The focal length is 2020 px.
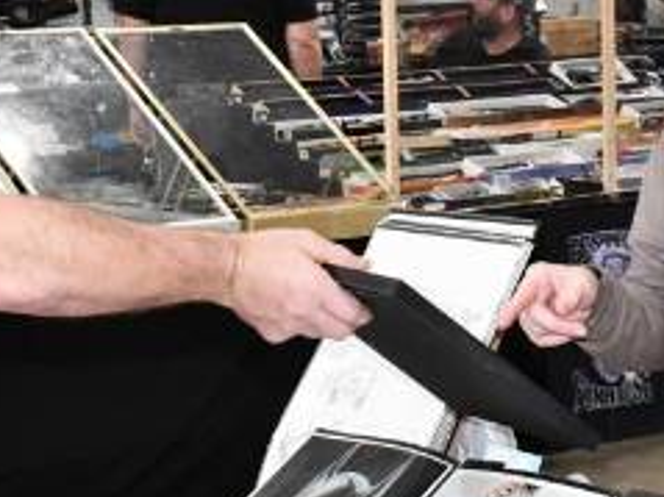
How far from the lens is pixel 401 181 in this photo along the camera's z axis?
495cm

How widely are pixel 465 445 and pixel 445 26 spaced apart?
3.04 m

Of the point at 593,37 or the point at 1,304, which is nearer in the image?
the point at 1,304

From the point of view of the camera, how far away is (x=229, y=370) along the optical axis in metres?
4.27

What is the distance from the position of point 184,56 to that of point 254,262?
2.75 meters

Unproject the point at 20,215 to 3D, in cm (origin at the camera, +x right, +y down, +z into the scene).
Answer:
(-26, -3, 170)

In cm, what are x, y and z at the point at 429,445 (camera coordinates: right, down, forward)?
(10, 21, 217)

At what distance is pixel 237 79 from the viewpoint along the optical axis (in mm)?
4615

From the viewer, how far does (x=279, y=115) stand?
4579mm

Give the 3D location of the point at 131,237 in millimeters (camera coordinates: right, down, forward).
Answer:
(-178, -10, 1801)

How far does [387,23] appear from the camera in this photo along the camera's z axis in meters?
4.26

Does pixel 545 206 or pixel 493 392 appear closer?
pixel 493 392

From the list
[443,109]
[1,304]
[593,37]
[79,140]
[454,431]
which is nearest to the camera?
[1,304]

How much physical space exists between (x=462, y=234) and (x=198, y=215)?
2.08m

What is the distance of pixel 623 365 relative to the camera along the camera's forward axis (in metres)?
2.38

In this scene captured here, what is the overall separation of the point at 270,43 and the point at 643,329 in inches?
155

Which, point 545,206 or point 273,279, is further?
point 545,206

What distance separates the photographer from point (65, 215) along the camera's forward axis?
69.0 inches

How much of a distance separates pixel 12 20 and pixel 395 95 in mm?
3812

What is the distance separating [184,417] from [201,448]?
80mm

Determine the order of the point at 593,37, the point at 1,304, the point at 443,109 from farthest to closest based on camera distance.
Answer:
the point at 593,37
the point at 443,109
the point at 1,304

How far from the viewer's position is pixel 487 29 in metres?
5.40

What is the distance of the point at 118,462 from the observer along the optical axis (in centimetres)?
416
